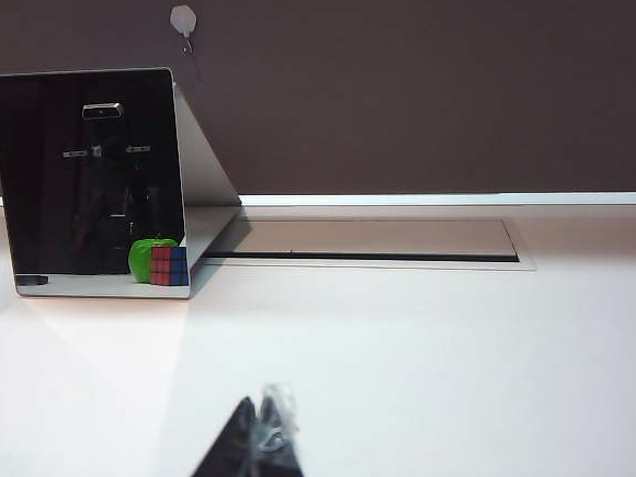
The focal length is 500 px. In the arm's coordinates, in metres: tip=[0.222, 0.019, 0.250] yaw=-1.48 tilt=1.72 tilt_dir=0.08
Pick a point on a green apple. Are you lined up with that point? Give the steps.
Green apple: at (140, 251)
Where the gripper would land if lowered straight down: below the image
Error right in the image ≈ -0.182 m
Error up in the image ≈ 0.379 m
Image right, in the arm's axes = (cos(yaw), sin(yaw)) = (cos(-1.48), sin(-1.48)) = (0.091, -0.996)
Image up, in the arm's axes = (-sin(yaw), cos(yaw)) = (0.996, 0.091)
Move = error right × image right + error up × image up = -0.182 × (0.091, -0.996) + 0.379 × (0.996, 0.091) = (0.361, 0.216) m
Target = tip + move = (0.222, 0.019) + (0.361, 0.216) = (0.583, 0.235) m
Distance to move = √(0.361² + 0.216²) = 0.421 m
Lined up (within 0.02 m)? 0.421 ≥ 0.02, so no
